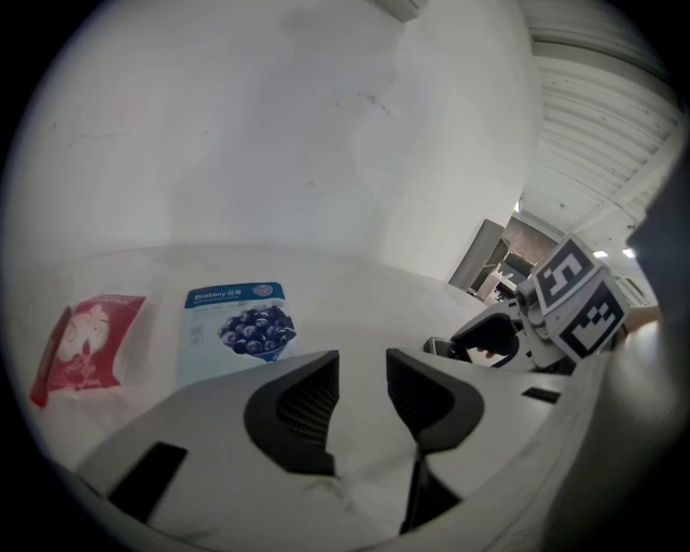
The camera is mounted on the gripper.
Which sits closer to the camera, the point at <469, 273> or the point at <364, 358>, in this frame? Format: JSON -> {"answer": "point at <364, 358>"}
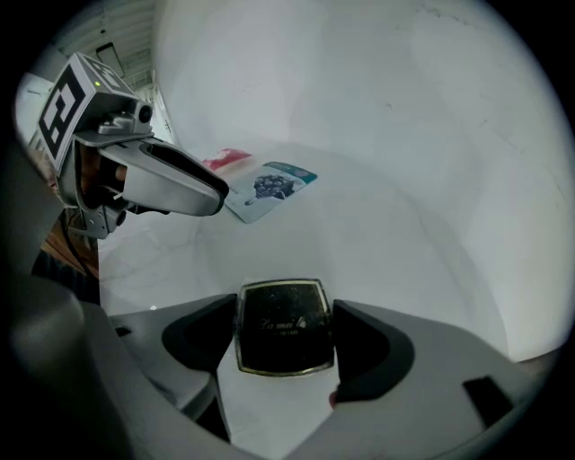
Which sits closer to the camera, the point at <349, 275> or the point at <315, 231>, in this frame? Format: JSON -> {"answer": "point at <349, 275>"}
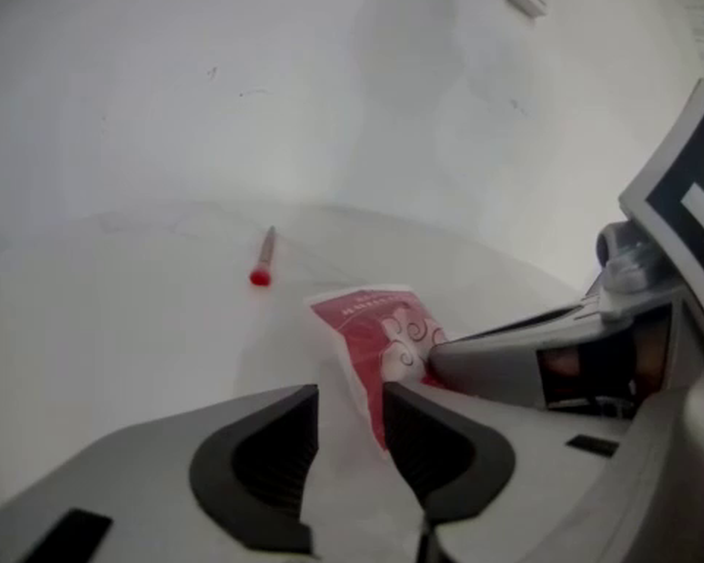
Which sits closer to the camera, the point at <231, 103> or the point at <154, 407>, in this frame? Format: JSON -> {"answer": "point at <154, 407>"}
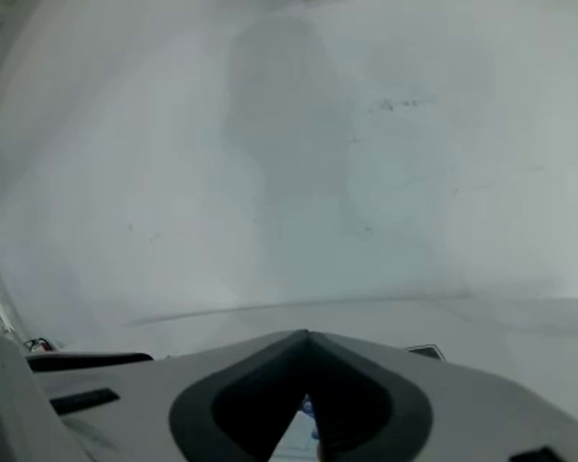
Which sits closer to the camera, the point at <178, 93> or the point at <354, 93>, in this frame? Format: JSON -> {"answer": "point at <354, 93>"}
